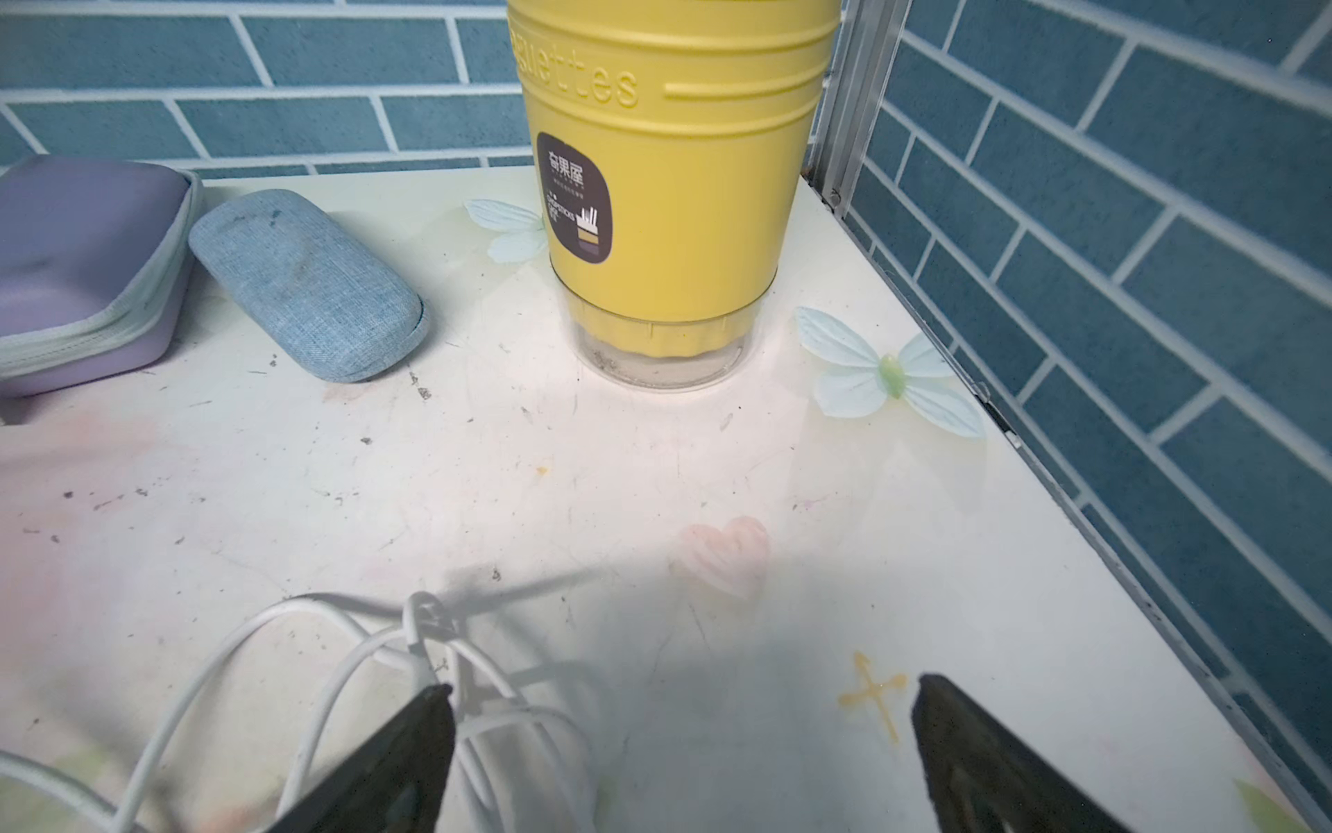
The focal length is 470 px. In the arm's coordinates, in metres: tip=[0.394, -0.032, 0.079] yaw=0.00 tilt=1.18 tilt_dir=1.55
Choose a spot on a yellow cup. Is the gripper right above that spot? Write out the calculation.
Yellow cup: pixel (673, 94)
Spot straight below the gripper: (663, 759)
Gap right in the image ≈ -0.005 m (measured parallel to the ground, though from here the point appears right of the landing spot)
Gap up in the image ≈ 0.129 m
Image right, in the arm's axes = (cos(yaw), sin(yaw)) = (cos(0.00), sin(0.00)) = (1.000, 0.000)
Image up, in the arm's axes = (-sin(yaw), cos(yaw)) = (0.000, 1.000)
Move = gap right · image right + gap up · image up = -0.005 · (1.000, 0.000) + 0.129 · (0.000, 1.000) = (-0.005, 0.129) m
New position = tip + move = (0.394, -0.032) + (-0.005, 0.129) = (0.389, 0.097) m
Distance to move = √((-0.005)² + 0.129²) = 0.129 m
Lined up (within 0.02 m)? 0.129 ≥ 0.02, so no
